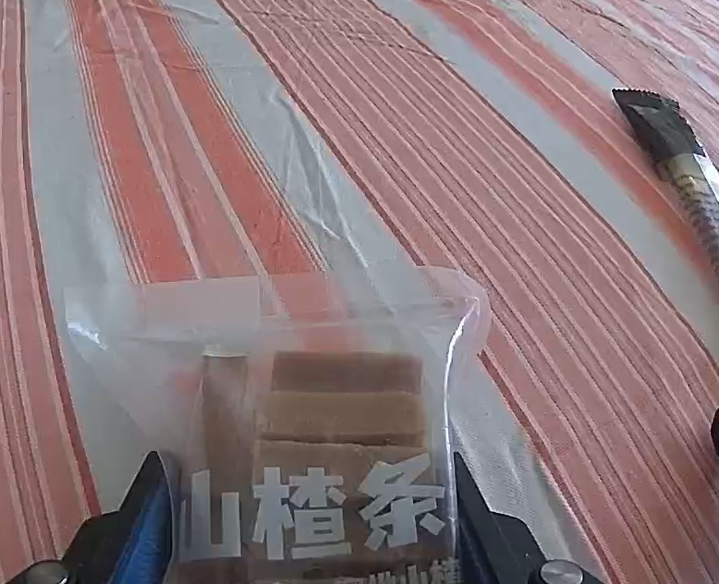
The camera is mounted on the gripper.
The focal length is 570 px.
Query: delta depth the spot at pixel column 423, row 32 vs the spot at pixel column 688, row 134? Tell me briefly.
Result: 4.0 cm behind.
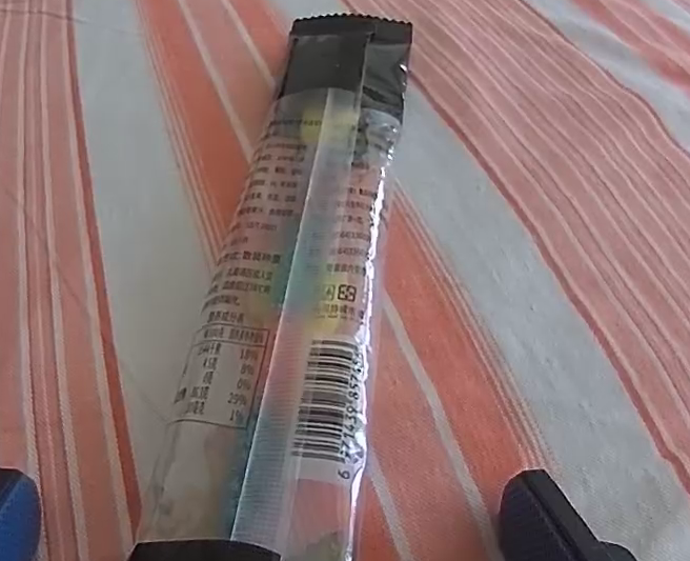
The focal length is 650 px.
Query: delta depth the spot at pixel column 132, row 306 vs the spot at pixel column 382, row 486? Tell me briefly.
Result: 2.3 cm behind.
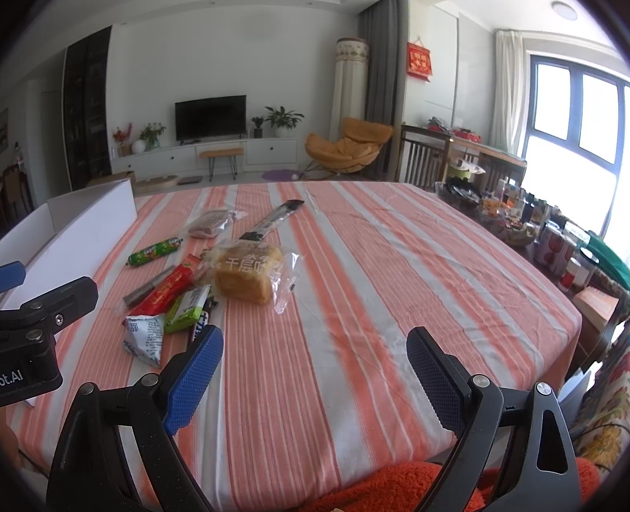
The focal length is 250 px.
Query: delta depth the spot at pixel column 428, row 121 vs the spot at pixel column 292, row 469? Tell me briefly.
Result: 209.0 cm behind.
